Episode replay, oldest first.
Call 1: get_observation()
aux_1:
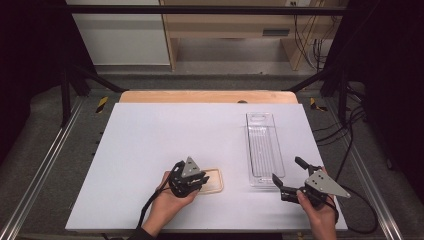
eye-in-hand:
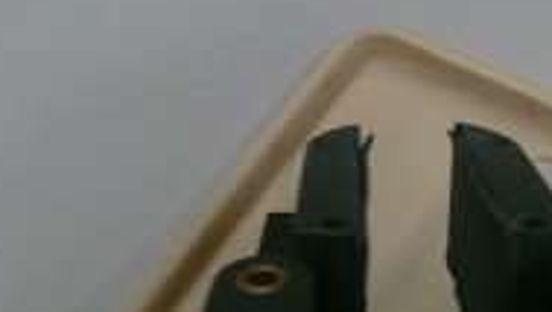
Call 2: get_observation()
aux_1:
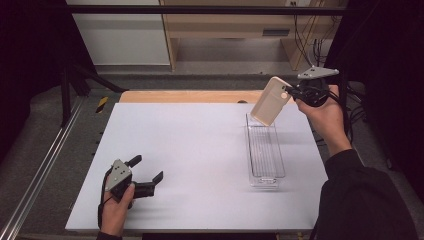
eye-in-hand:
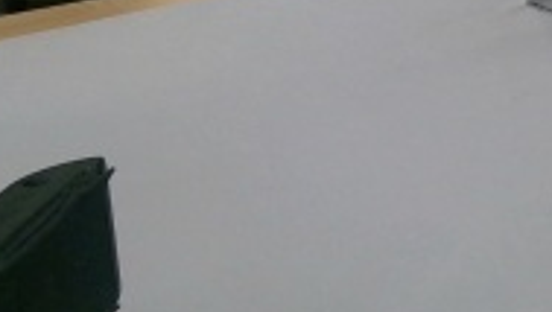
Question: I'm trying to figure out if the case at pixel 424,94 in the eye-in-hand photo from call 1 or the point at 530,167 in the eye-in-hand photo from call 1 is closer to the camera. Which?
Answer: The point at 530,167 in the eye-in-hand photo from call 1

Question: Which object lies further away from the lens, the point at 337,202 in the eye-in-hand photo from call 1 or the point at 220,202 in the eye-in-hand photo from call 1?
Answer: The point at 220,202 in the eye-in-hand photo from call 1

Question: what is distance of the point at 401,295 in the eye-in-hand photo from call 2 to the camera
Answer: About 0.210 m

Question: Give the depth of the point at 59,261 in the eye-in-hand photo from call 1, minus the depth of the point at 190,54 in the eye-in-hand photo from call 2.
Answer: -0.228 m

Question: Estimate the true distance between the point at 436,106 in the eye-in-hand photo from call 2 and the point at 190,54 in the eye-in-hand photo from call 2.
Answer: About 0.147 m

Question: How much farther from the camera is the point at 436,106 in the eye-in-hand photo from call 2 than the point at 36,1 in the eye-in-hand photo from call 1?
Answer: 0.129 m

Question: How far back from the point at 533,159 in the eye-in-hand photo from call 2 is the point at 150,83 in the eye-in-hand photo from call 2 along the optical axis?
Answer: About 0.069 m

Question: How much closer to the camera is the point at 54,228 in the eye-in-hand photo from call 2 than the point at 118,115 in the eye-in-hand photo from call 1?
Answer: 0.085 m

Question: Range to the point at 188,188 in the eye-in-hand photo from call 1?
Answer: About 0.151 m

